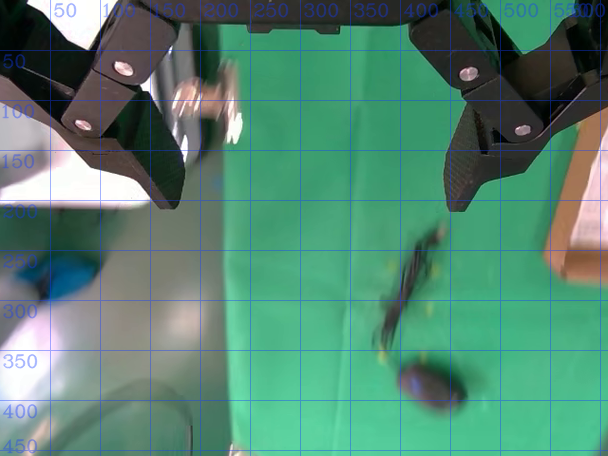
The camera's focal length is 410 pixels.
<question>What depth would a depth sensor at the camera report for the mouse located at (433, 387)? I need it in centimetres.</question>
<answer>59.4 centimeters</answer>
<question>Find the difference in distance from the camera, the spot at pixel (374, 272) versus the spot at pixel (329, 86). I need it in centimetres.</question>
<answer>10.2 centimeters</answer>
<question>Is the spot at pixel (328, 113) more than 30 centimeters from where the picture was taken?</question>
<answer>Yes</answer>
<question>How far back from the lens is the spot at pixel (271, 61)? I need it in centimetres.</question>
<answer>43.5 centimeters</answer>
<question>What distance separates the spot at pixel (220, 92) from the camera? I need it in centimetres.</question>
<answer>46.1 centimeters</answer>
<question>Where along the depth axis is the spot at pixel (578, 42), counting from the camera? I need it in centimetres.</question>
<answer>9.0 centimeters</answer>
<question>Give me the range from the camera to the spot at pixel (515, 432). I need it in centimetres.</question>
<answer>65.9 centimeters</answer>
